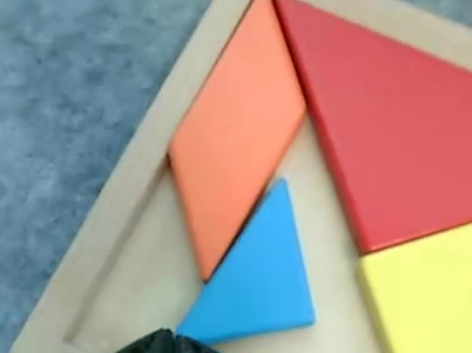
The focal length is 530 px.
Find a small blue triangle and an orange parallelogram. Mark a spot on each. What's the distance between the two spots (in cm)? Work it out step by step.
Small blue triangle: pixel (260, 284), depth: about 12.0 cm
Orange parallelogram: pixel (236, 147), depth: about 12.7 cm
Offset across the image: about 3.3 cm
Depth offset = 12.7 - 12.0 = 0.7 cm
Distance = sqrt(offset across the image^2 + depth offset^2) = sqrt(3.3^2 + 0.7^2) = 3.4 cm
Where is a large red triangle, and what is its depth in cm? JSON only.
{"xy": [406, 130], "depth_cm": 12.2}
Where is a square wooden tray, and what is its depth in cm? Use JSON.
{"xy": [114, 271], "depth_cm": 13.2}
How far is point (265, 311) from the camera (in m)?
0.119
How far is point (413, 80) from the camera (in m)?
0.124
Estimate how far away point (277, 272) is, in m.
0.120
